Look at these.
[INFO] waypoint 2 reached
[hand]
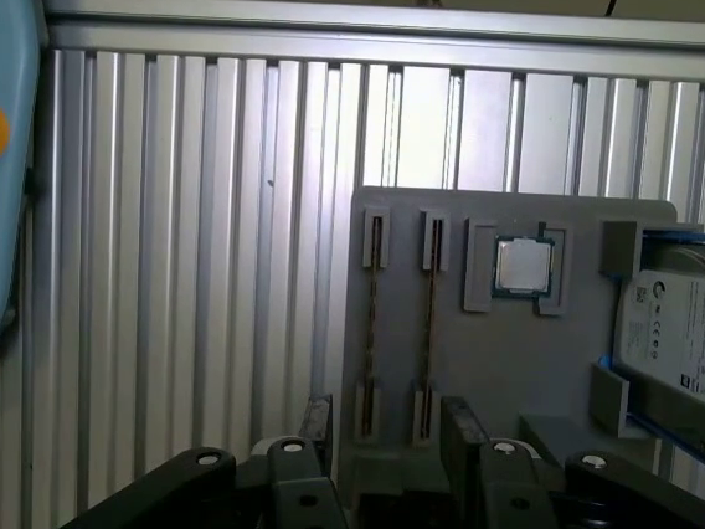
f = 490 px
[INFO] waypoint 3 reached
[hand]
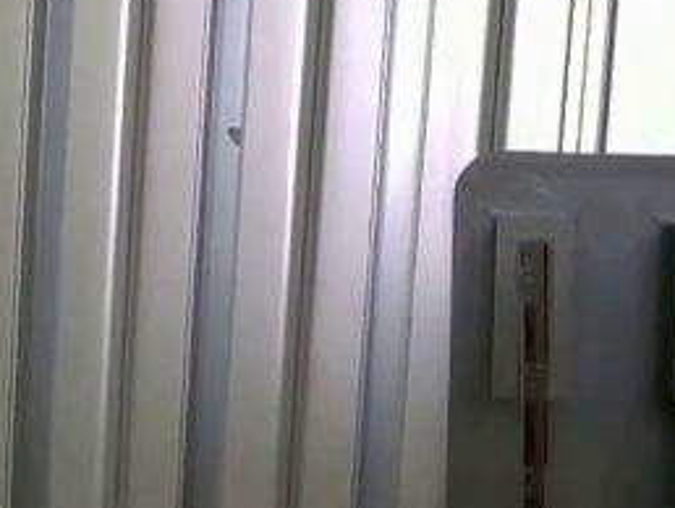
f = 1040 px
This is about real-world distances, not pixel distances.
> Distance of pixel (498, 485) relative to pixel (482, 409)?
It comes to 0.017 m.
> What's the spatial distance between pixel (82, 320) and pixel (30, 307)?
The distance is about 0.012 m.
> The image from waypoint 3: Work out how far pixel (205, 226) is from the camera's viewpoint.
That's 0.233 m.
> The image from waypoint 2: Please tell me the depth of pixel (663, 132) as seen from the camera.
0.311 m, roughly.
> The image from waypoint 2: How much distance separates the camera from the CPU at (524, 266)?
Around 0.301 m.
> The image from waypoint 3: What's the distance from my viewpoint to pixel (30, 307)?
I'd estimate 0.239 m.
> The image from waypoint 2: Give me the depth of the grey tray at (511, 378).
The camera is 0.318 m from the grey tray at (511, 378).
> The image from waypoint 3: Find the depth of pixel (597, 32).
0.221 m.
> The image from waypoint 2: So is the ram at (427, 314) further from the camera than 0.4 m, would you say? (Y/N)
N.
